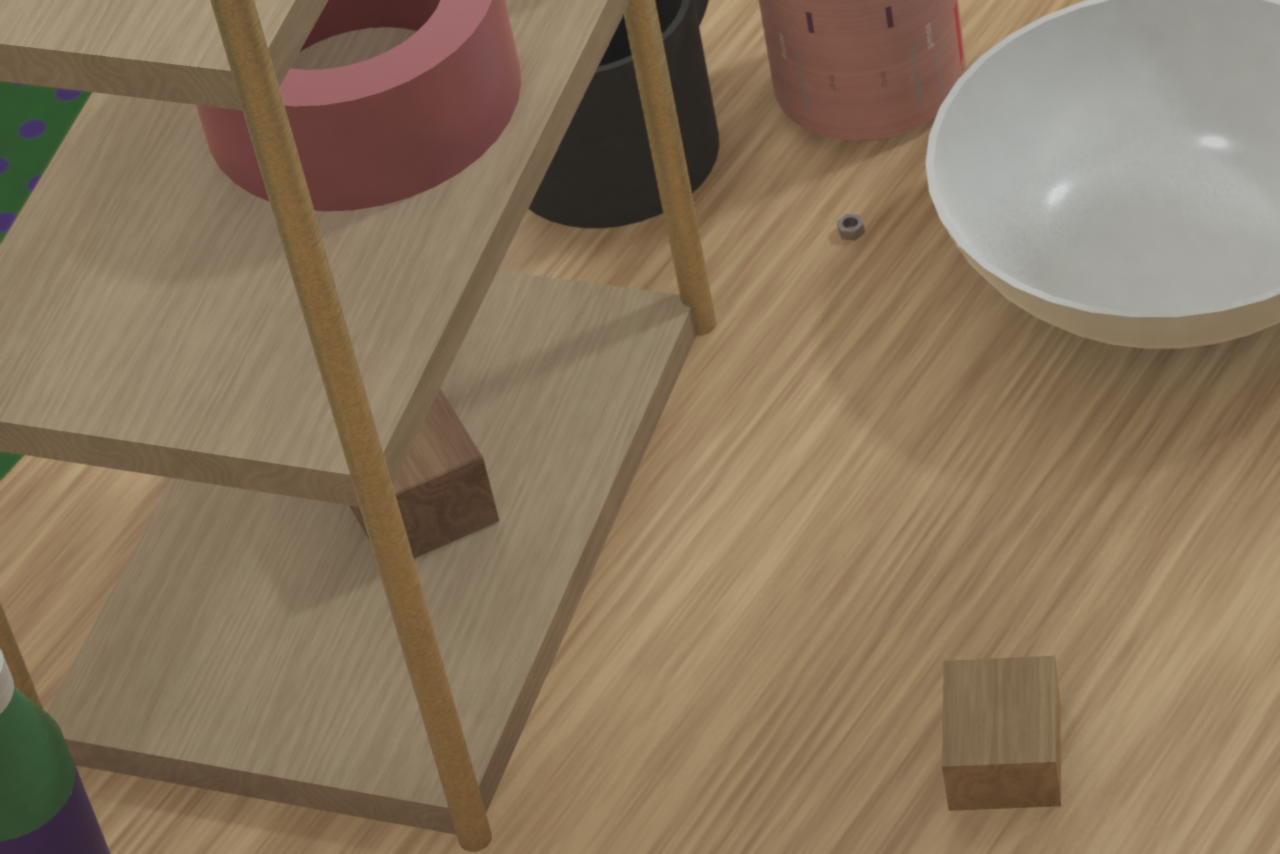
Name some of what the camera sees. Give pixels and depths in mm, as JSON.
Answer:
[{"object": "nut", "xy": [850, 222], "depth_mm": 1586}, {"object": "block", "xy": [1001, 733], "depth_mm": 1370}]

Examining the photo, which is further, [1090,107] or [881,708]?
[1090,107]

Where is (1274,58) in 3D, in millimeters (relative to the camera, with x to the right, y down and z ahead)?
(247, -143, 1564)

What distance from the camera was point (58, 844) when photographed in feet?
4.364

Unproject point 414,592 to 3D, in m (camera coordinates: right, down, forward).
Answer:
(-0.073, 0.054, 1.304)

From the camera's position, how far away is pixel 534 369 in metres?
1.538

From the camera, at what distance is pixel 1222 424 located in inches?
58.50

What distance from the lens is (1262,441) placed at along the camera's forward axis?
4.846 feet

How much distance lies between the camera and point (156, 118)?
140.7 cm

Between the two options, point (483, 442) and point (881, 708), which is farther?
point (483, 442)

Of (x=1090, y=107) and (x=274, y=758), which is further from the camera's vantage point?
(x=1090, y=107)

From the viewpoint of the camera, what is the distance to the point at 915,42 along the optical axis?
1.584 meters

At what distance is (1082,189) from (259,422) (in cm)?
41.6

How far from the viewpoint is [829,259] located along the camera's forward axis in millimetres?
1577

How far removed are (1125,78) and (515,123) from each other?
31.3 centimetres

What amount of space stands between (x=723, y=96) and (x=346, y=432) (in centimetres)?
44.5

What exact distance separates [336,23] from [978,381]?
0.284 metres

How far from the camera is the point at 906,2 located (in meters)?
1.568
